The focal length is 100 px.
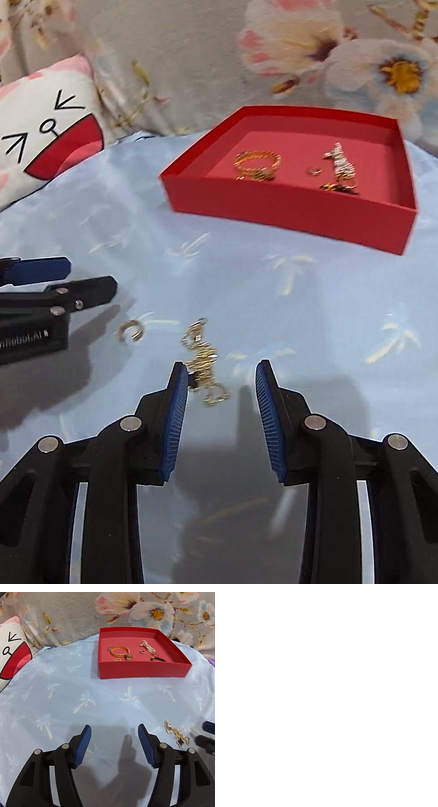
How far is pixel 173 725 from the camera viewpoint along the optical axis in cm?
14.3

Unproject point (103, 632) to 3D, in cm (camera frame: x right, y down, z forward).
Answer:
(-2.0, -25.9, 33.4)

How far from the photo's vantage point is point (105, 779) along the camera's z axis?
0.099m

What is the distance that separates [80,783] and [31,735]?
0.119 metres

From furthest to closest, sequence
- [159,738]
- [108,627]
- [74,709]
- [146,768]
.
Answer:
[108,627] > [74,709] > [159,738] > [146,768]

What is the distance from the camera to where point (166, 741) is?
0.126 metres

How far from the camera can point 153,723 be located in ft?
0.491

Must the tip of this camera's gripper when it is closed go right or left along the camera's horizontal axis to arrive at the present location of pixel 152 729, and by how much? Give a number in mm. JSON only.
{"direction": "right", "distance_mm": 61}

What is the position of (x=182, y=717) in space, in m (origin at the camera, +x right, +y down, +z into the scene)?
(0.140, 0.034, 0.150)

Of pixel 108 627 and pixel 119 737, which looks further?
pixel 108 627

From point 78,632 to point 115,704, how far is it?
39.4 cm

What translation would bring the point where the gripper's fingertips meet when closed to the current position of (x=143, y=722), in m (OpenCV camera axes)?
(0.049, 0.003, 0.022)

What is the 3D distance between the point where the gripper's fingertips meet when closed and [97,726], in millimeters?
33

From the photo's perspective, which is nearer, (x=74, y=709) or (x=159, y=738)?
(x=159, y=738)

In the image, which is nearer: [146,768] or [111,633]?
[146,768]

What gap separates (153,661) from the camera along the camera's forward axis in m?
0.186

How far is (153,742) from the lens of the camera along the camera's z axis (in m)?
0.078

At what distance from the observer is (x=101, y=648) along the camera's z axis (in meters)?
0.305

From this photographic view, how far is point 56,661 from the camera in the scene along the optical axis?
281mm

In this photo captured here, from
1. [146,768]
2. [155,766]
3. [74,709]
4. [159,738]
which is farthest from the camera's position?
[74,709]

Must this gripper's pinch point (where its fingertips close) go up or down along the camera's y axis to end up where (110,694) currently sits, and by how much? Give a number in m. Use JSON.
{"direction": "up", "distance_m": 0.044}

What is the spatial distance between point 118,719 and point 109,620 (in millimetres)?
406

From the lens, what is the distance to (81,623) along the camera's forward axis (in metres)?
0.339

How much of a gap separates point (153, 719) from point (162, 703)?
45 mm

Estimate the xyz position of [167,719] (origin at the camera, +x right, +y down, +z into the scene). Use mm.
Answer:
(105, 34, 152)

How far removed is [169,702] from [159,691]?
3.5cm

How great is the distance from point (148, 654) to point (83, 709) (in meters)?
0.259
